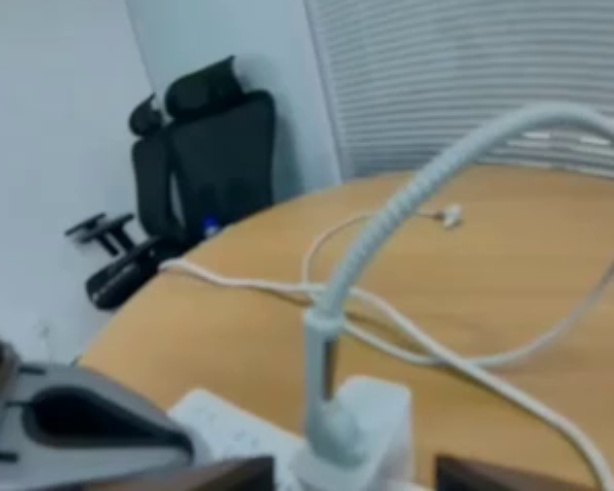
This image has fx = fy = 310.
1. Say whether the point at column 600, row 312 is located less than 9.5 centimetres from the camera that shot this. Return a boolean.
false
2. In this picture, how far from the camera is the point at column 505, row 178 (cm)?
about 54.7 centimetres
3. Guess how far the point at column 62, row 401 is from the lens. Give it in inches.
about 5.5 inches
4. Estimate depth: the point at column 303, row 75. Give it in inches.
about 37.1 inches
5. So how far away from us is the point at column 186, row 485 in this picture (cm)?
about 5.8 centimetres
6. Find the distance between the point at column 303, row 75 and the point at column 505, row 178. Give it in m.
about 0.681 metres
